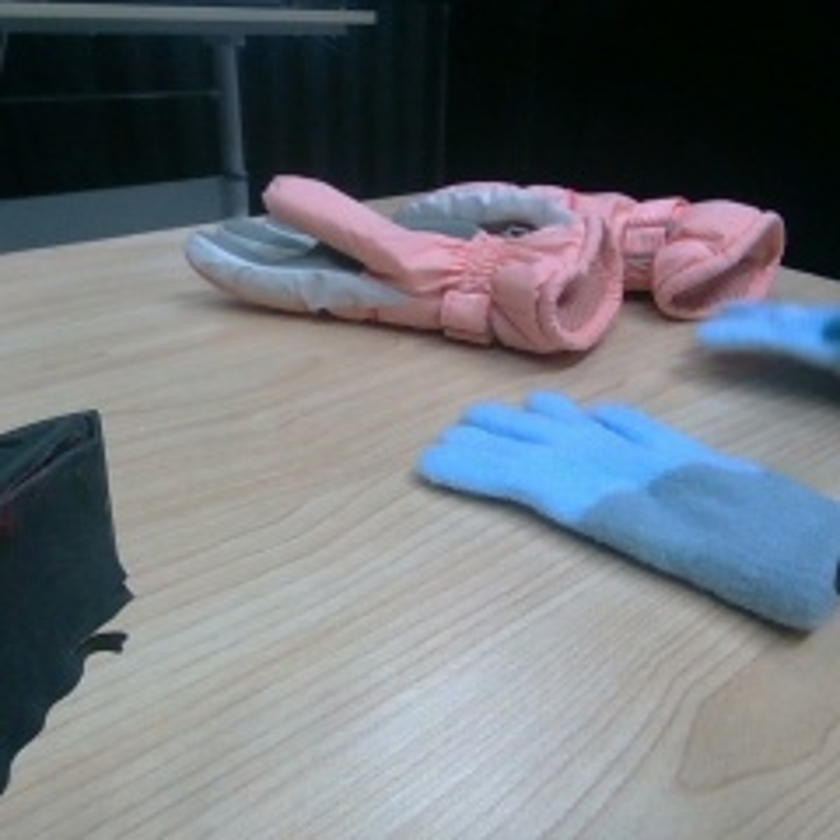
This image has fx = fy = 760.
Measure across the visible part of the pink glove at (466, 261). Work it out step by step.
Actual span ≈ 20.1 cm
Endpoints: (233, 223), (619, 287)
Span in the image = √((619 − 233)² + (287 − 223)²) = 391 px
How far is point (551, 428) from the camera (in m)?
0.260
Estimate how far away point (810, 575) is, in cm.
19.0
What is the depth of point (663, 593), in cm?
20.3
